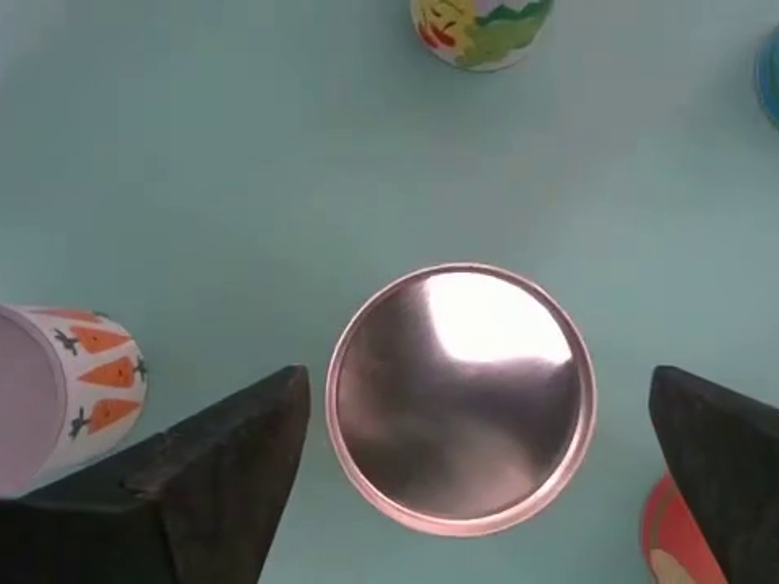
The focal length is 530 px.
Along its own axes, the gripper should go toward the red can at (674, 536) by 0.085 m to the right and 0.104 m down.
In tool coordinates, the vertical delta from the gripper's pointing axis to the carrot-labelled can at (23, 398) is 0.030 m down.
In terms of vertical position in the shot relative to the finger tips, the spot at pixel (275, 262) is further up.
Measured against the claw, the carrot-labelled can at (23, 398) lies left.
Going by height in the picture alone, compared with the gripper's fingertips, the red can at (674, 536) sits lower.
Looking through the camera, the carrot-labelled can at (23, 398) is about 0.162 m away.
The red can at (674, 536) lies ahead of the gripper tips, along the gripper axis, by 0.066 m.
